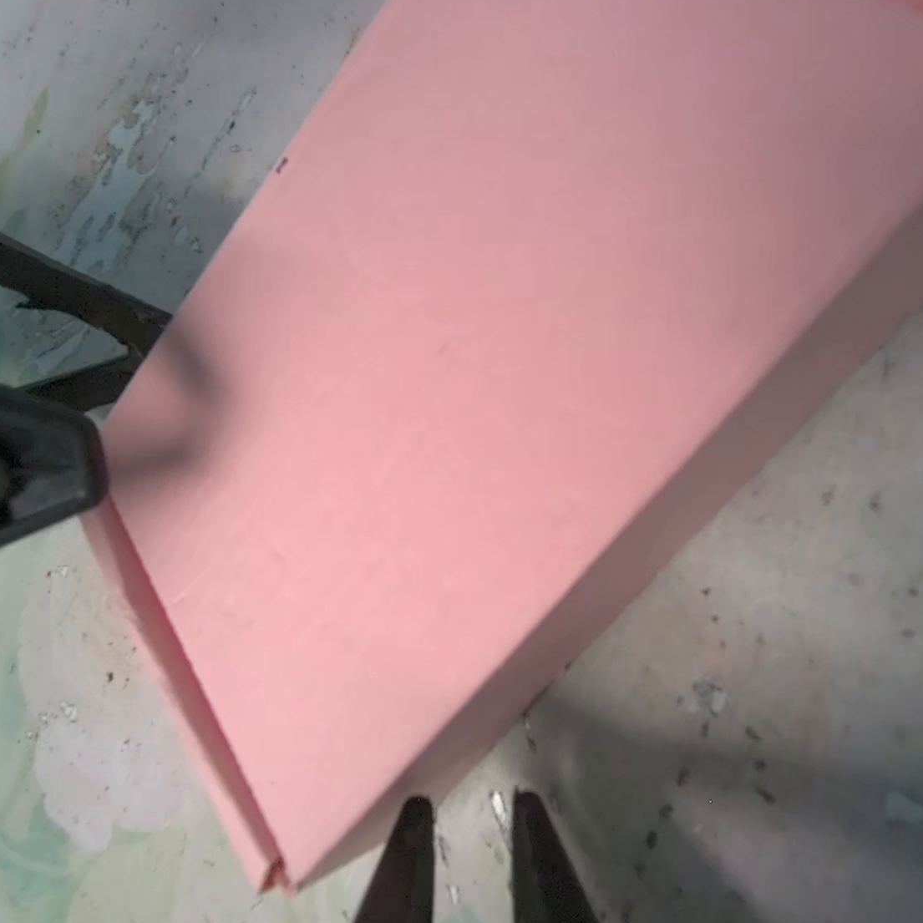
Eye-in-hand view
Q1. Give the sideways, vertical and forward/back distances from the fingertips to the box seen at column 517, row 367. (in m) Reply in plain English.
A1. From the current fingertip position, the box seen at column 517, row 367 is reached by moving 0.009 m right, 0.066 m up and 0.024 m forward.

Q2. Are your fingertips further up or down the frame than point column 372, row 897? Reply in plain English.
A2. In the frame, the fingertips appear further up.

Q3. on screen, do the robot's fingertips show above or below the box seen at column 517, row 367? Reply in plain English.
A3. The robot's fingertips appear below the box seen at column 517, row 367 in the picture.

